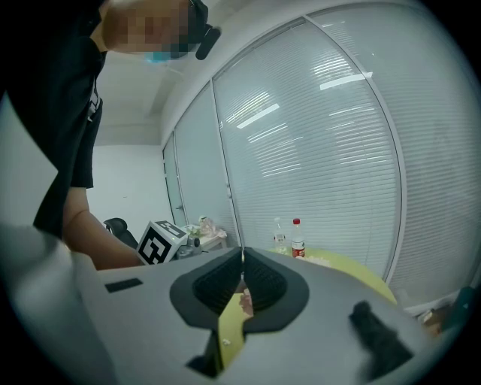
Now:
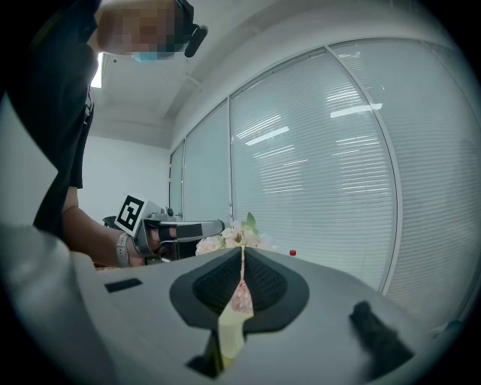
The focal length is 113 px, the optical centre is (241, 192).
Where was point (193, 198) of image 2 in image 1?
[189, 191]
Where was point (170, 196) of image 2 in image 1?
[168, 191]
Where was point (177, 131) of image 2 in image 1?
[167, 126]
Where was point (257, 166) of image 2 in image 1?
[250, 148]
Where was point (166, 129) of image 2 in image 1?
[155, 126]
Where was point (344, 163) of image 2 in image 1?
[340, 135]
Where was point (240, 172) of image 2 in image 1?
[234, 157]
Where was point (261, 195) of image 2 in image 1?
[257, 177]
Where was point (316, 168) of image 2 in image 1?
[311, 142]
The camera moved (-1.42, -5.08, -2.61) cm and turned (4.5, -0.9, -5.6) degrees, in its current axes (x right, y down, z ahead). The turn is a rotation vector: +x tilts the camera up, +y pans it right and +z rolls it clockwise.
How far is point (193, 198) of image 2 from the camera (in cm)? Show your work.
Same point in image 1: (189, 191)
Lens distortion: small
Corrected for the turn = (189, 191) rotated by (-4.5, 0.9, 5.6) degrees = (191, 195)
Shift in y = 195 − 198 = -3 px, too small to triangulate
Depth by eye ≈ 145.6 cm
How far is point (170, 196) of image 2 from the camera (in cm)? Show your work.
Same point in image 1: (168, 191)
Lens distortion: too large to triangulate
Depth by eye ≈ 226.7 cm
